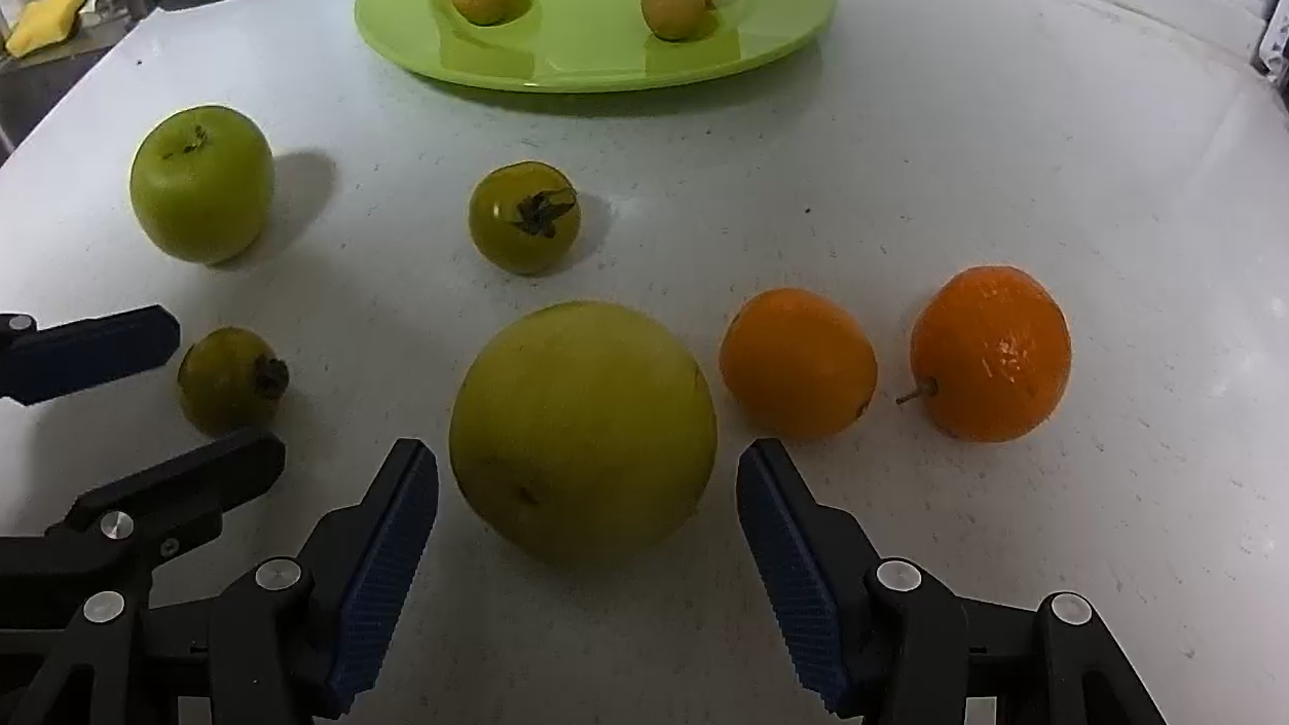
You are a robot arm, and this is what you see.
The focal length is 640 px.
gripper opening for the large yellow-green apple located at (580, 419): 0.046 m
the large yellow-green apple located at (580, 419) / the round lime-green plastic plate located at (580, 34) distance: 0.197 m
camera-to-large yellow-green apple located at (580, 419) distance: 0.098 m
